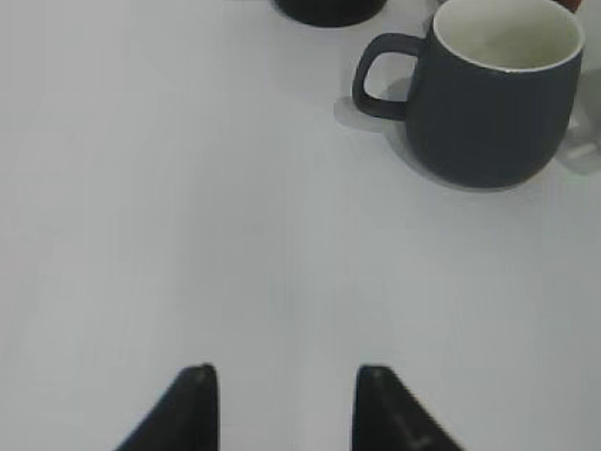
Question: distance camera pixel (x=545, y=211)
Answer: 399 mm

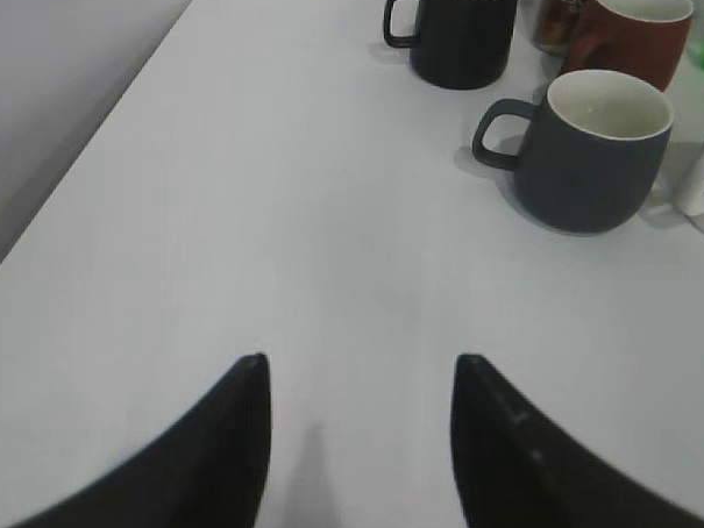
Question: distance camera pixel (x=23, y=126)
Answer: 486 mm

